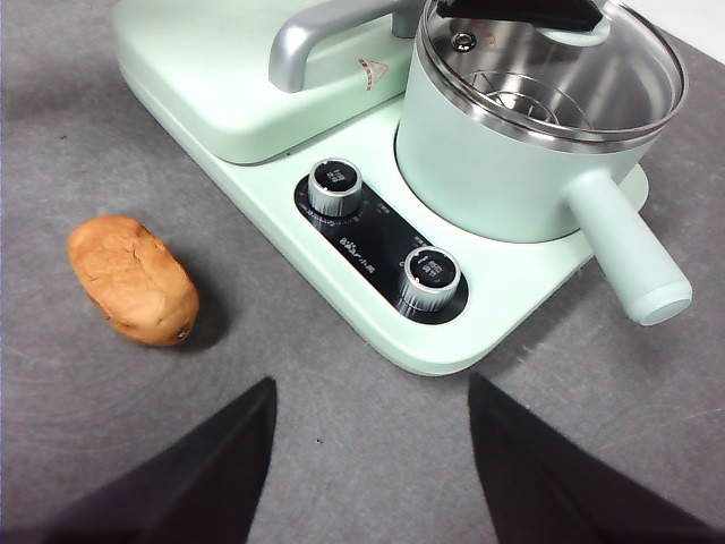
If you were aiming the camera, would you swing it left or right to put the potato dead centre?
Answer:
Left.
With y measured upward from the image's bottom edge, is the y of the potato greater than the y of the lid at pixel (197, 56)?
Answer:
No.
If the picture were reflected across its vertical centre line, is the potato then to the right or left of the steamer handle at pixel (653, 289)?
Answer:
Right.
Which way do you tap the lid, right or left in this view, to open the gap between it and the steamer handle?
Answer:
Left.
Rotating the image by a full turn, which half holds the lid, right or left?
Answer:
Left.
